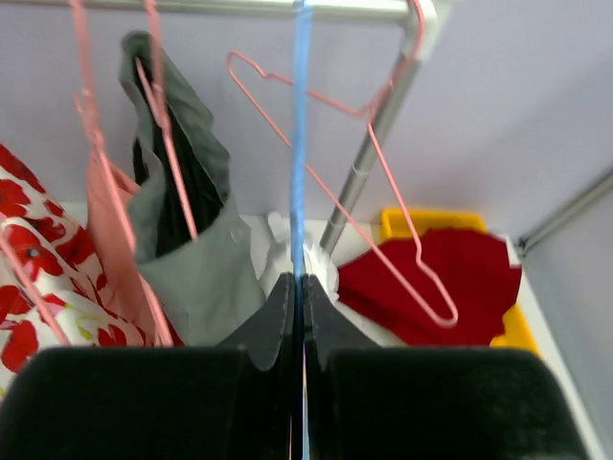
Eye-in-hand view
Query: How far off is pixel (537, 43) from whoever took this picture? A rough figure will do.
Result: Depth: 51 cm.
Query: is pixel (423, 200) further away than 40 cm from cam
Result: Yes.
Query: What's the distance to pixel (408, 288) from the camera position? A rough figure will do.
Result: The camera is 67 cm from pixel (408, 288).
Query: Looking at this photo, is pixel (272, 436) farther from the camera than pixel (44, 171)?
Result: No.
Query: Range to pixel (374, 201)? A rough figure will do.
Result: Around 78 cm.
